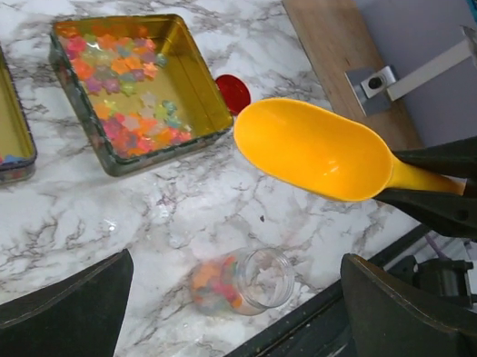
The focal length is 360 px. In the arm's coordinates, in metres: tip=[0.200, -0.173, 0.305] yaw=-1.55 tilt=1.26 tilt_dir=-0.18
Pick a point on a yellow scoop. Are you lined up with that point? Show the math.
Yellow scoop: at (313, 148)
Spot straight below the gripper: (103, 307)
Gap right in the image ≈ 0.087 m
Gap up in the image ≈ 0.099 m
Image right, in the arm's axes = (cos(yaw), sin(yaw)) = (cos(-1.55), sin(-1.55)) = (0.021, -1.000)
Image up, in the arm's axes = (-sin(yaw), cos(yaw)) = (1.000, 0.021)
Move = gap right × image right + gap up × image up = 0.087 × (0.021, -1.000) + 0.099 × (1.000, 0.021) = (0.101, -0.085) m
Target = tip + move = (0.200, -0.173) + (0.101, -0.085) = (0.301, -0.258) m
Distance to move = √(0.101² + (-0.085)²) = 0.132 m
Lined up (within 0.02 m)? 0.132 ≥ 0.02, so no
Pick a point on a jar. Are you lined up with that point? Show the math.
Jar: at (247, 282)
Spot straight below the gripper: (103, 307)
Gap right in the image ≈ 0.106 m
Gap up in the image ≈ 0.020 m
Image right, in the arm's axes = (cos(yaw), sin(yaw)) = (cos(-1.55), sin(-1.55)) = (0.021, -1.000)
Image up, in the arm's axes = (-sin(yaw), cos(yaw)) = (1.000, 0.021)
Move = gap right × image right + gap up × image up = 0.106 × (0.021, -1.000) + 0.020 × (1.000, 0.021) = (0.022, -0.106) m
Target = tip + move = (0.200, -0.173) + (0.022, -0.106) = (0.222, -0.279) m
Distance to move = √(0.022² + (-0.106)²) = 0.108 m
Lined up (within 0.02 m)? 0.108 ≥ 0.02, so no
